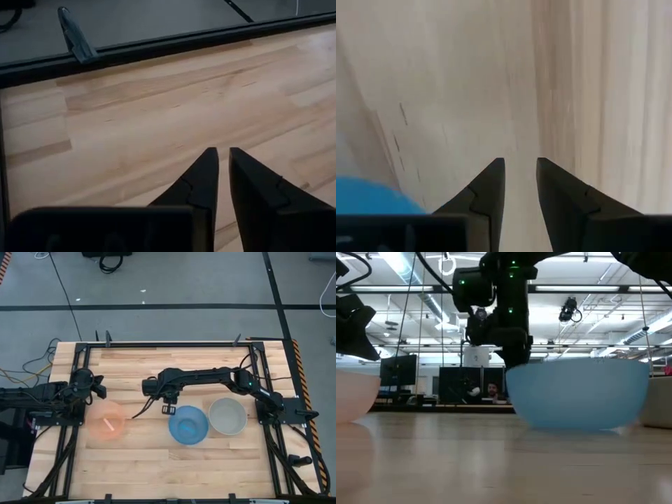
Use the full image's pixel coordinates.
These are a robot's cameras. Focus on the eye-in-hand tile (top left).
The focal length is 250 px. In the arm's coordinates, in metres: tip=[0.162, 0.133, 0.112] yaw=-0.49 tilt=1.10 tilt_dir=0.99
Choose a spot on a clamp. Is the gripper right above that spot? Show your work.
Clamp: at (73, 32)
Where the gripper would land: (188, 243)
Gap right in the picture ≈ -0.161 m
Gap up in the picture ≈ 0.228 m
Picture right, in the arm's axes = (cos(yaw), sin(yaw)) = (cos(-0.49), sin(-0.49)) = (0.882, -0.471)
Picture up, in the arm's axes = (-sin(yaw), cos(yaw)) = (0.471, 0.882)
Move = gap right × picture right + gap up × picture up = -0.161 × (0.882, -0.471) + 0.228 × (0.471, 0.882) = (-0.035, 0.277) m
New position = tip + move = (0.162, 0.133) + (-0.035, 0.277) = (0.127, 0.410) m
Length of the move = √((-0.035)² + 0.277²) = 0.279 m
Lined up (within 0.02 m)? 0.279 ≥ 0.02, so no
